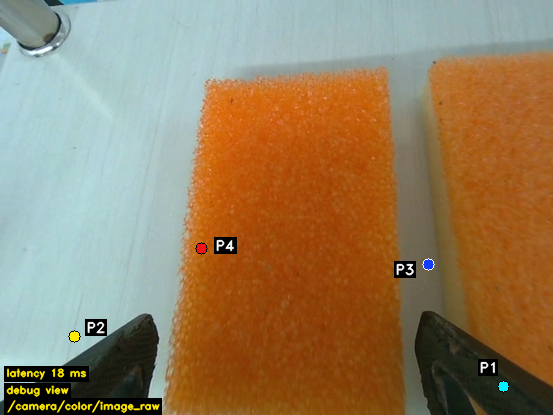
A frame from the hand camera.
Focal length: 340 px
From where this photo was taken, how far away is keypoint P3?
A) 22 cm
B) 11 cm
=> B
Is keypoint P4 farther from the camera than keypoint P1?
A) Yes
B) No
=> A
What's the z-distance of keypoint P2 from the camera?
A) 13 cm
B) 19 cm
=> A
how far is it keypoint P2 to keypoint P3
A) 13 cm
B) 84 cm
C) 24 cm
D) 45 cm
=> A
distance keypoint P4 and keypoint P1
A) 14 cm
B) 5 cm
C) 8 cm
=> C
